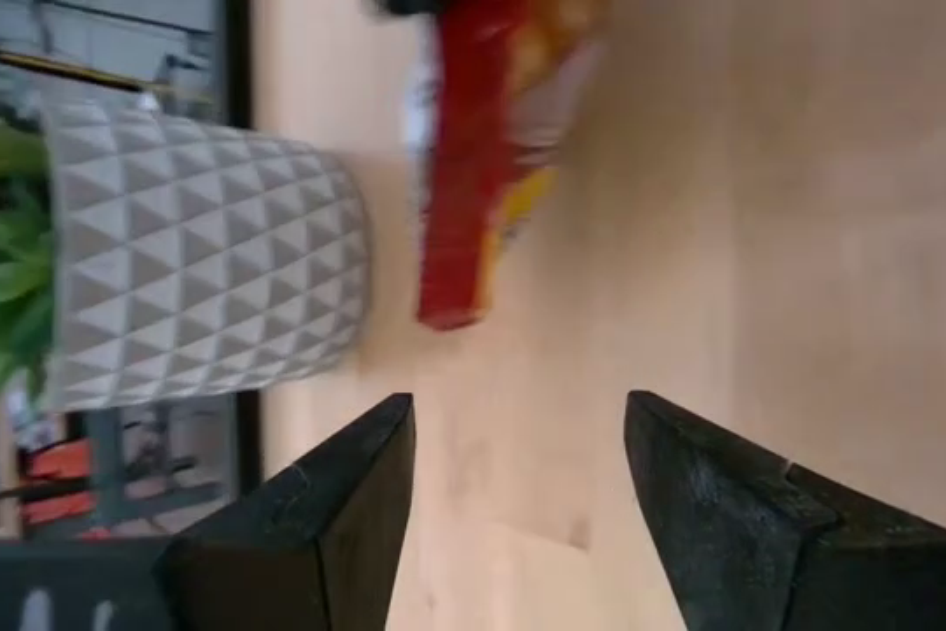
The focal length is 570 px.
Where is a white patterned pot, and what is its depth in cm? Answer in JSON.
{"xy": [212, 218], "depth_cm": 22.0}
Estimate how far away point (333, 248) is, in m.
0.258
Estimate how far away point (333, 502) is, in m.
0.064
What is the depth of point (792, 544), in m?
0.061
